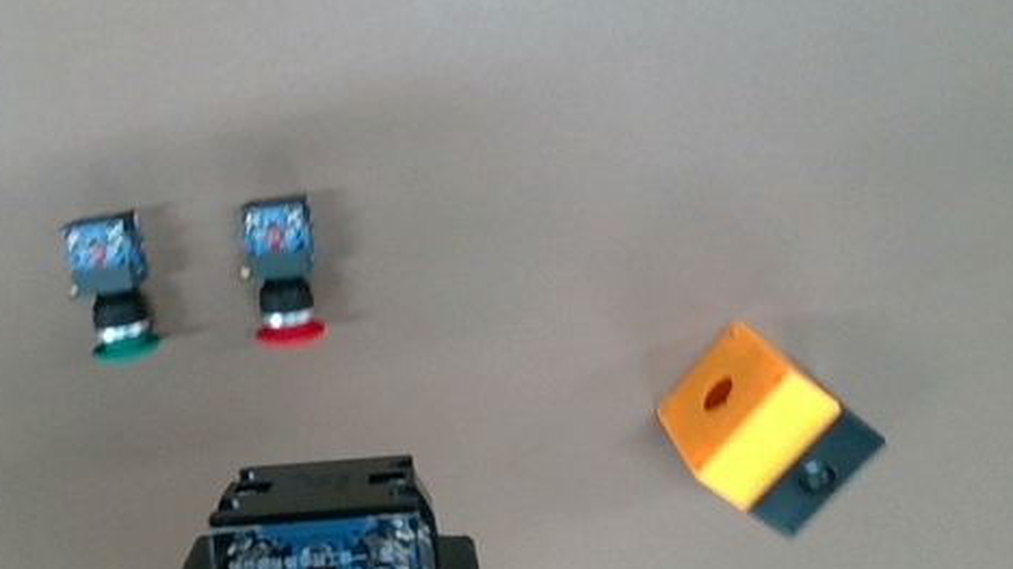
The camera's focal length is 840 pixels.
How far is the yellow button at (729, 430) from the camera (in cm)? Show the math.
Actual span ≈ 7.2 cm
Opposite edges: (693, 471), (790, 363)
Apparent span = √((790 - 693)² + (471 - 363)²) = 145 px
Distance from the camera = focal length · actual span / apparent span = 840 · 7.2 / 145 = 41.7 cm
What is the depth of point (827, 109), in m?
0.437
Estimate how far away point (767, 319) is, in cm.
47.2
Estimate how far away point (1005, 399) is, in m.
0.482
